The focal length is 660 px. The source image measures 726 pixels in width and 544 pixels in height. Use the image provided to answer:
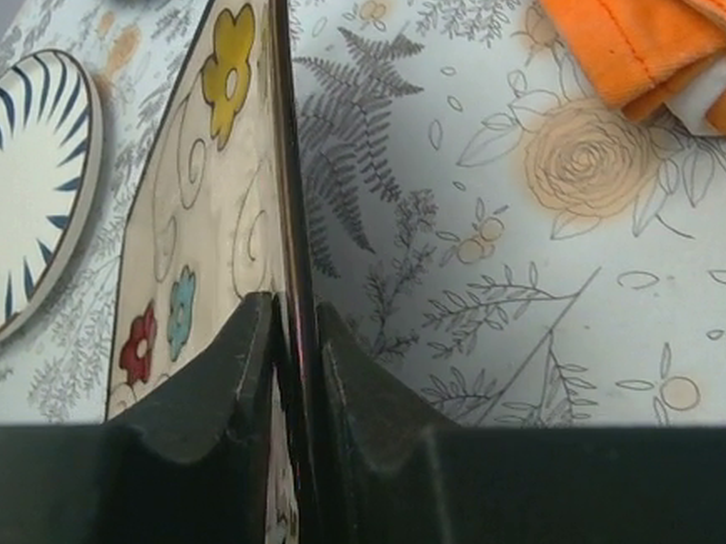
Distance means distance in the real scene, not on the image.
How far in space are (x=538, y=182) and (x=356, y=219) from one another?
72 millimetres

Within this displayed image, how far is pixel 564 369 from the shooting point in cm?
20.5

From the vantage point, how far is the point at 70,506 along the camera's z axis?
34 mm

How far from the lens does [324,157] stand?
277 mm

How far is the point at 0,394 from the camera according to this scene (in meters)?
0.375

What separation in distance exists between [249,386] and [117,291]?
23.3 centimetres

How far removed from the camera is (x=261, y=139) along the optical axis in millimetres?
166

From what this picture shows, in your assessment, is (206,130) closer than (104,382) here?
Yes

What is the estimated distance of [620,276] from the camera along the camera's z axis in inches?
7.97

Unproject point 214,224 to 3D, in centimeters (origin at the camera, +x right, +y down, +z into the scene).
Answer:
(-4.4, -1.4, 19.2)

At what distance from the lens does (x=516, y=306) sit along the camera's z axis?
0.714 feet

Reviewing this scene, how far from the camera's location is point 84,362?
0.337 m

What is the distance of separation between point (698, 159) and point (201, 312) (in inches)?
6.00

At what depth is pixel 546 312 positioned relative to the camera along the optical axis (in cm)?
21.2

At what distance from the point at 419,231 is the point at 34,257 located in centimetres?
25.5

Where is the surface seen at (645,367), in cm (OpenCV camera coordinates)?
(7.9, 2.7, 19.4)

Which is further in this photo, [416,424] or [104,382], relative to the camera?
[104,382]

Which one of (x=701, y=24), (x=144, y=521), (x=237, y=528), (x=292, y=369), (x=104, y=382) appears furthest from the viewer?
(x=104, y=382)

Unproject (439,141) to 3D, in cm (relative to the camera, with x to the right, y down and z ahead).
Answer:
(2.8, -4.9, 24.8)

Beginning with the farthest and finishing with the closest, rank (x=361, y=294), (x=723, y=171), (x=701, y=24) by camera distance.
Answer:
(x=361, y=294), (x=723, y=171), (x=701, y=24)

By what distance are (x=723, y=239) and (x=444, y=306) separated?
8.5 centimetres

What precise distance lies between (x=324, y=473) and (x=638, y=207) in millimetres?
143

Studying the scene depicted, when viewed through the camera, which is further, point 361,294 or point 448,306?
point 361,294
